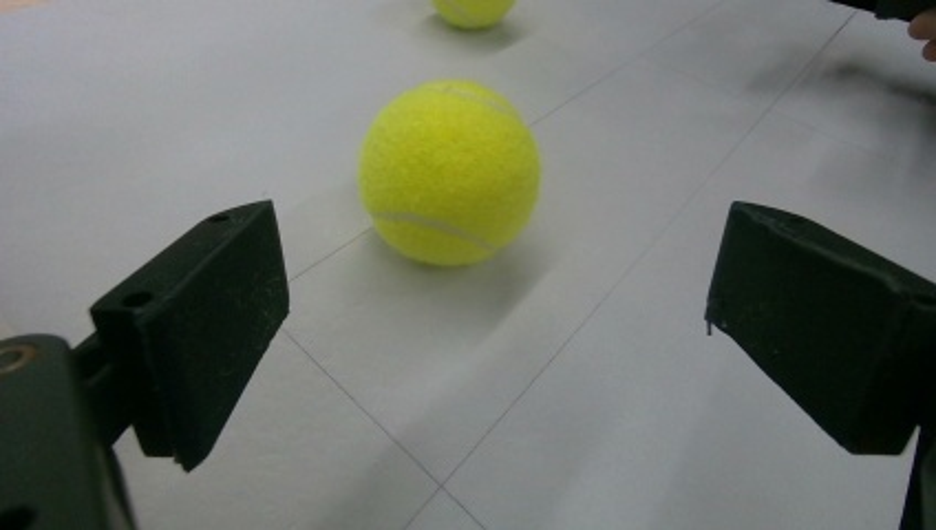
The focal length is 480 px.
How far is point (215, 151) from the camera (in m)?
0.223
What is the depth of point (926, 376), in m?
0.063
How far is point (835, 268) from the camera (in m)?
0.070
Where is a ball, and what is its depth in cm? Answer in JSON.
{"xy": [449, 171], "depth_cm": 14.7}
